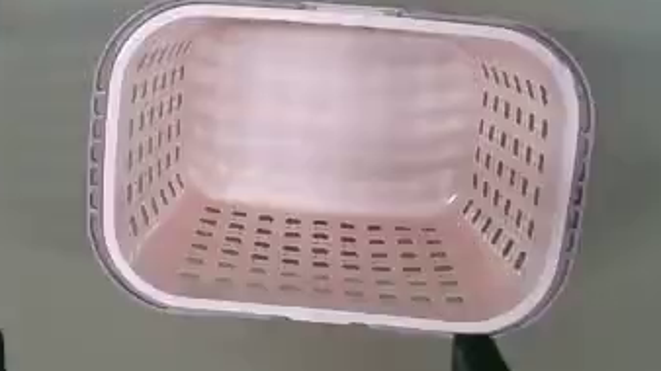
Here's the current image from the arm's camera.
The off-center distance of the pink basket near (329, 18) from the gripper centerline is 1.4 inches right.
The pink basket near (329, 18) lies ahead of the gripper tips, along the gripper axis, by 12.1 inches.
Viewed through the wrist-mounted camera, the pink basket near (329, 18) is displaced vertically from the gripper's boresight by 2.4 inches up.
